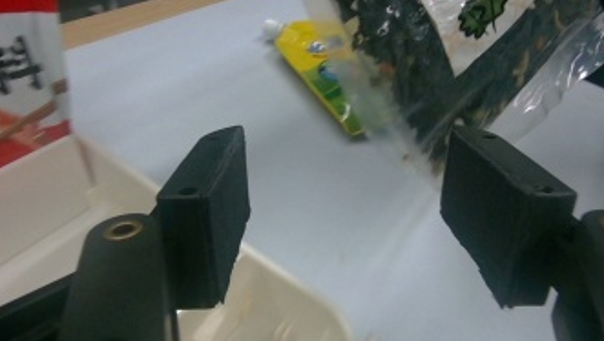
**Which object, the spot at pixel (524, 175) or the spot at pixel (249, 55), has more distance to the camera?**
spot at pixel (249, 55)

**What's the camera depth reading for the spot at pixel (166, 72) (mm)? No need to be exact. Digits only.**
389

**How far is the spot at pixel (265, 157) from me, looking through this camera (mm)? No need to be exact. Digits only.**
317

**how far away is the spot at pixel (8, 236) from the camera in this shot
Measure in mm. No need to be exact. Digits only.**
217

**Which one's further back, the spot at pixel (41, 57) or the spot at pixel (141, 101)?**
spot at pixel (141, 101)

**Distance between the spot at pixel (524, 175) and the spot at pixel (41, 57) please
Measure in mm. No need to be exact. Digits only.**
238

